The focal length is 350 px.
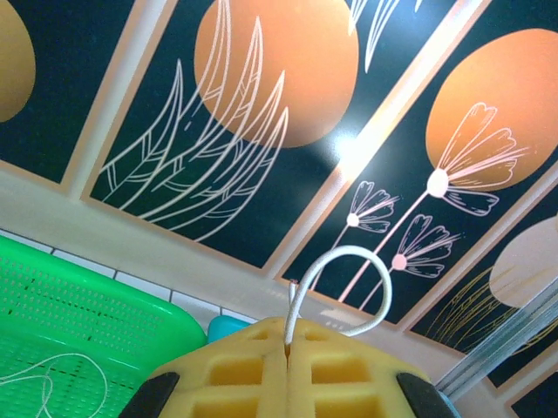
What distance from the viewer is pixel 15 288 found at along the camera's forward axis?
39.9 centimetres

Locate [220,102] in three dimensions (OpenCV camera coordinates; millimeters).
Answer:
(-80, -152, 482)

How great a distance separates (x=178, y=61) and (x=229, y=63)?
0.067 meters

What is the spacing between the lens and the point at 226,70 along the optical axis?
46.3cm

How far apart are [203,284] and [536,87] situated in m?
0.642

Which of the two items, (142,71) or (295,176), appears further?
(295,176)

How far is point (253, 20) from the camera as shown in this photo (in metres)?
0.440

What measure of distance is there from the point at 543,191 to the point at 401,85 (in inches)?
14.70

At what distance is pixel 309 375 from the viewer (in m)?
0.065

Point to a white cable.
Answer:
(344, 251)

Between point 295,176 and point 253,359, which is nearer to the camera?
point 253,359

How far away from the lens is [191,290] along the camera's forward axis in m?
0.629

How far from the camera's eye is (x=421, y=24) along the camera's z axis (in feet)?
1.545

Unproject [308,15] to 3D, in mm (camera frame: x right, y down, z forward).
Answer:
(40, -255, 445)

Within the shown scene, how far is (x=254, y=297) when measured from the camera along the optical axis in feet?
2.165

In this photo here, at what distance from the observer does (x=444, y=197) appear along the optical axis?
614mm

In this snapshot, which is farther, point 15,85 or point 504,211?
point 504,211

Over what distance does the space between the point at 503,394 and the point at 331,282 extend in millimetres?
515
